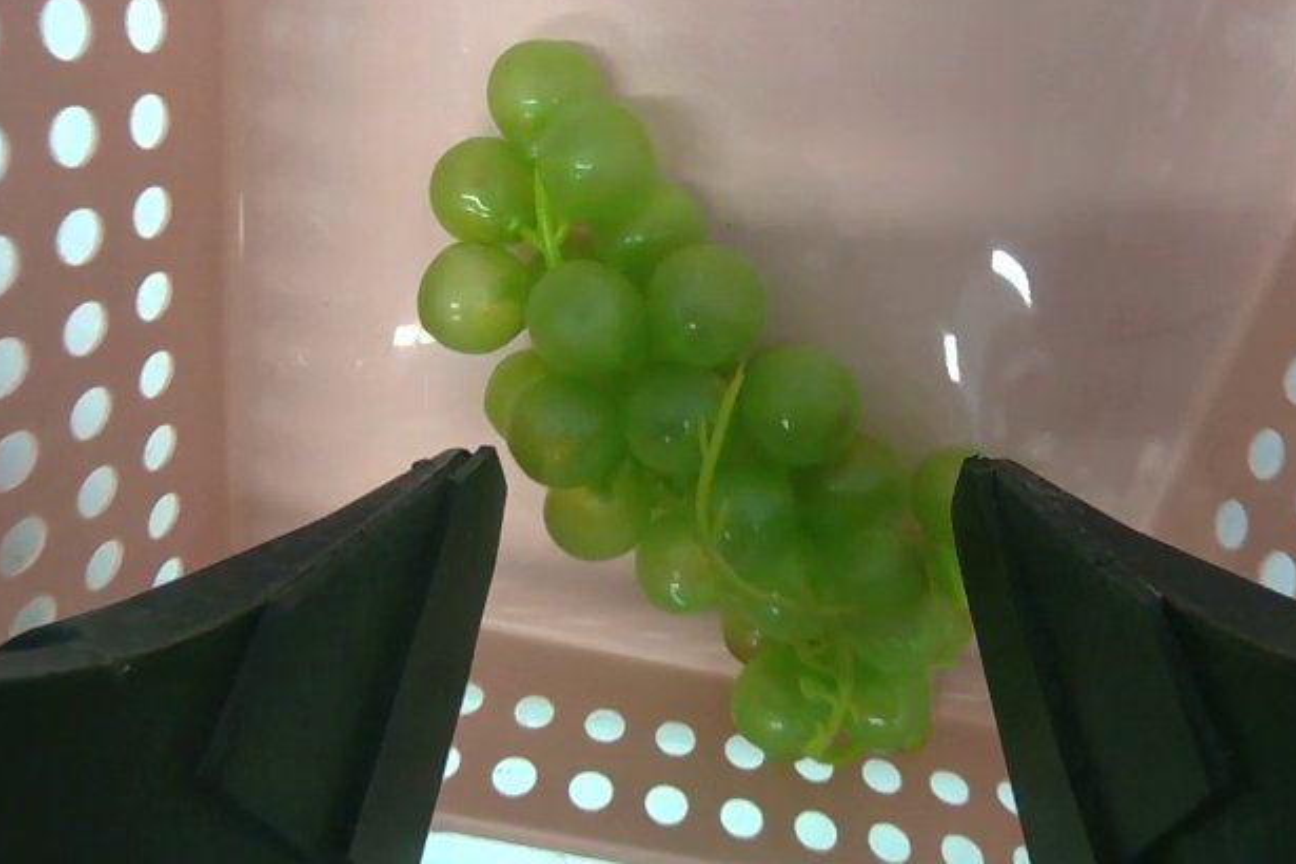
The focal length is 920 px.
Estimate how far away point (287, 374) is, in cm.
18.1
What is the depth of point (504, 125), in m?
0.149
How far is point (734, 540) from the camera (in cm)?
14.7
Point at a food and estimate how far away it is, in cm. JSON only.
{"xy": [702, 454], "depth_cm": 14.3}
